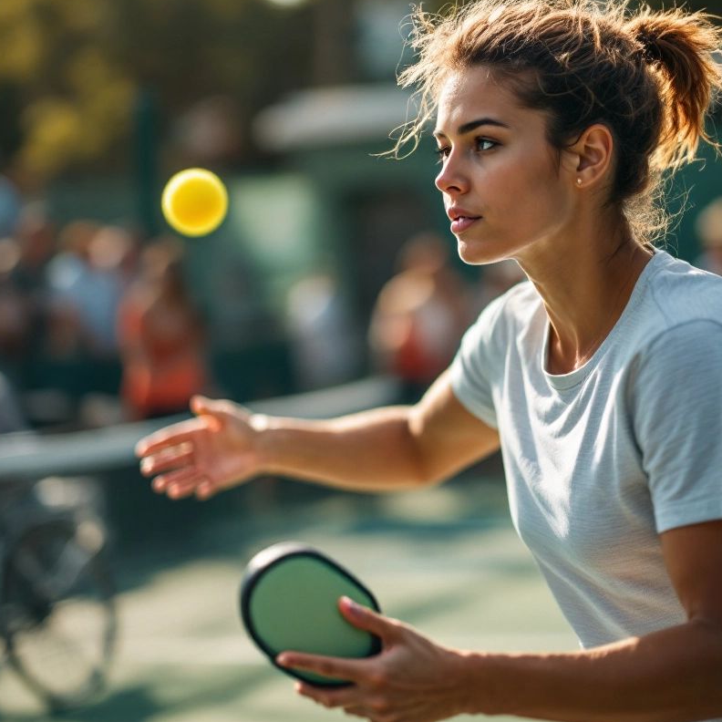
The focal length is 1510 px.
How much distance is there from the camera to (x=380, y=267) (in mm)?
19758

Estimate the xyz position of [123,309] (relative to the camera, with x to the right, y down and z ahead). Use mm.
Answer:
(-1908, -415, 12174)

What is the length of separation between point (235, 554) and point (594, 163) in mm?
8073

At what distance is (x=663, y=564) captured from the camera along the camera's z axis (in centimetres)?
248

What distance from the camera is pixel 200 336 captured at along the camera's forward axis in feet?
35.4

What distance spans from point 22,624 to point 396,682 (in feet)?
17.0

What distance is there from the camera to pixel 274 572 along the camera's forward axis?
2.45m

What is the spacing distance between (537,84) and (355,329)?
17064 millimetres

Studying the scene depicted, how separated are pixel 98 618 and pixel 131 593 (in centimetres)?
192

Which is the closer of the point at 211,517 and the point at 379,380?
the point at 211,517

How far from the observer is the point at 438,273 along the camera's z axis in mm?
13503

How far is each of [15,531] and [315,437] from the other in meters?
4.21

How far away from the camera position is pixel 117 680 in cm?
757

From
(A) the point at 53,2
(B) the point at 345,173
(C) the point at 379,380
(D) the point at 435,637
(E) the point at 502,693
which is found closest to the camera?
(E) the point at 502,693

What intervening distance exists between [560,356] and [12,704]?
505 cm

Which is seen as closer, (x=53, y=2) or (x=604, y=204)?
(x=604, y=204)

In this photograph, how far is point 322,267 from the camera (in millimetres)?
17404

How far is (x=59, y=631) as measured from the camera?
7422 millimetres

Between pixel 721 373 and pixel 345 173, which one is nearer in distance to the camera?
pixel 721 373

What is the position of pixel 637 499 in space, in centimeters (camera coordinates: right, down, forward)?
(45, 22, 244)

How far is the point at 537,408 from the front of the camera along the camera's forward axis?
275 cm

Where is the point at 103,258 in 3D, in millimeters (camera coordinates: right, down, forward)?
(-2232, -890, 13125)

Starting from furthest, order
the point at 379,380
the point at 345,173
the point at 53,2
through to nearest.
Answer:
the point at 53,2 > the point at 345,173 > the point at 379,380
